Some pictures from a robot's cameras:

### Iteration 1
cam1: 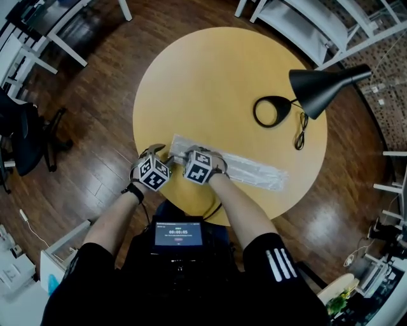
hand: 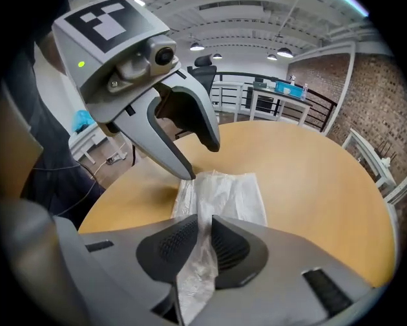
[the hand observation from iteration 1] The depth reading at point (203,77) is 1.090 m.
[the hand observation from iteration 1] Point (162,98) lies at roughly 0.099 m from the camera.

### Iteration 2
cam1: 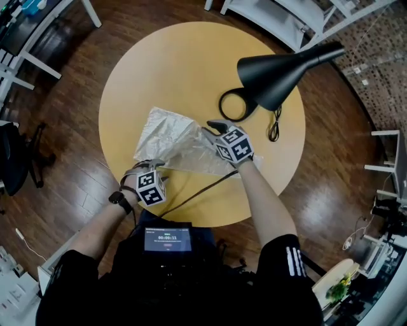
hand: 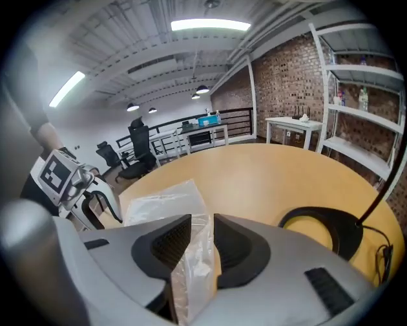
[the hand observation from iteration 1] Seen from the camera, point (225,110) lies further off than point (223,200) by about 2.167 m.
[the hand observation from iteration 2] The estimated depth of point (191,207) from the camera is 0.226 m.
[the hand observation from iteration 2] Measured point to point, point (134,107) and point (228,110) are 3.566 m apart.
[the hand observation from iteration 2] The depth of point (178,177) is 0.360 m.
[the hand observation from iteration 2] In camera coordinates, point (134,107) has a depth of 3.110 m.
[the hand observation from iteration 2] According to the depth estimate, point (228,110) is 2.558 m from the camera.
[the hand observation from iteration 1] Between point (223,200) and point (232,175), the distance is 0.043 m.
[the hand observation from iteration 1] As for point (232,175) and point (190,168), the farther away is point (232,175).
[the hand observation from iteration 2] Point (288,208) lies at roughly 0.158 m from the camera.
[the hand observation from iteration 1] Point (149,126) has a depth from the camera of 0.079 m.
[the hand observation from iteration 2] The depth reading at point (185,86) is 4.281 m.
